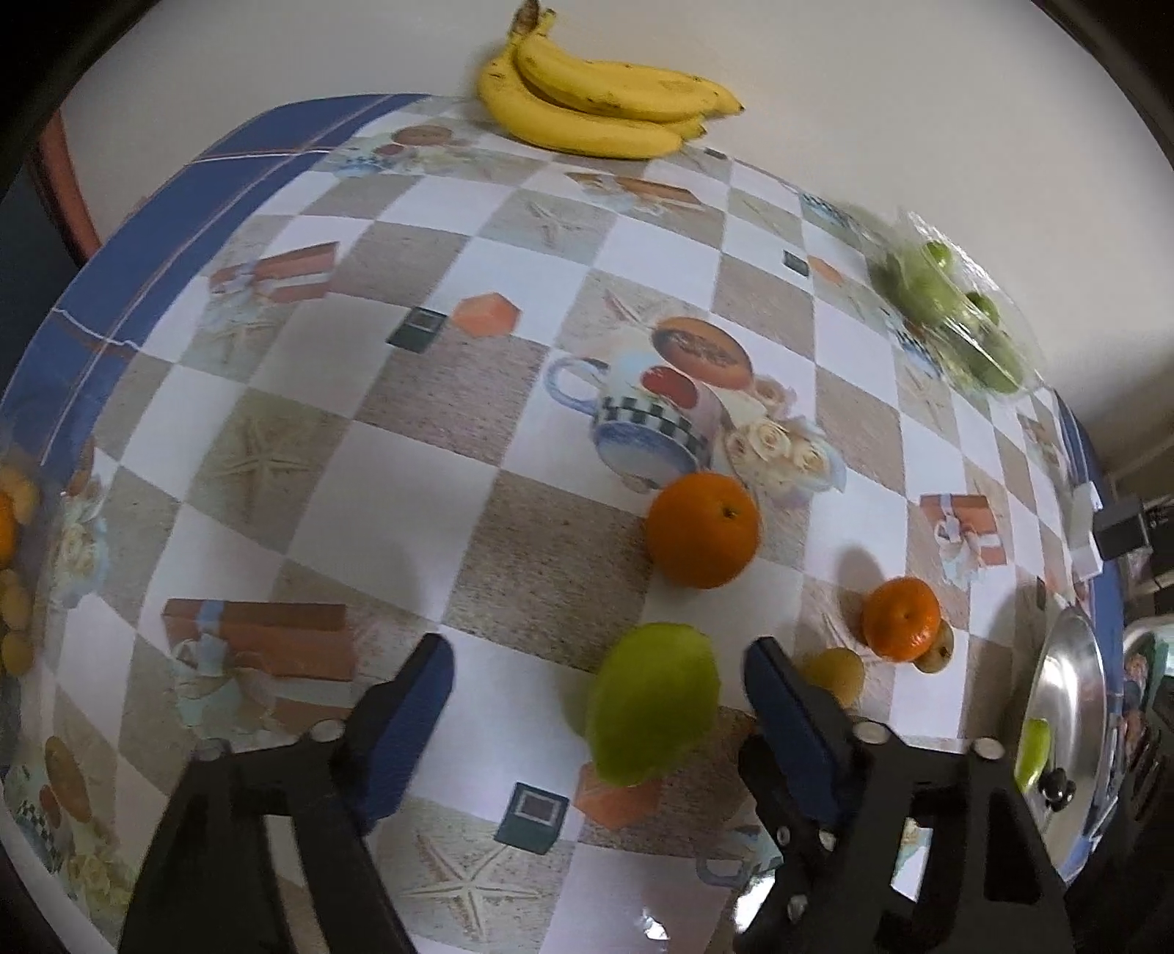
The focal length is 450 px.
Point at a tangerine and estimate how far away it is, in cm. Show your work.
Pixel: (703, 521)
Opposite edges: (661, 571), (744, 489)
Apparent span = √((744 - 661)² + (571 - 489)²) = 117 px
True span ≈ 4.0 cm
Depth = focal length × true span / apparent span = 450 × 4.0 / 117 = 15.4 cm
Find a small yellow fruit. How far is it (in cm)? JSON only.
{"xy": [837, 671], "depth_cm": 14.6}
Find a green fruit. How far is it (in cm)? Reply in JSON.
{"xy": [654, 693], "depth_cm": 11.8}
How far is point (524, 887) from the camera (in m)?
0.12
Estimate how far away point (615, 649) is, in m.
0.13
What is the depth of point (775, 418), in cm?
20.1
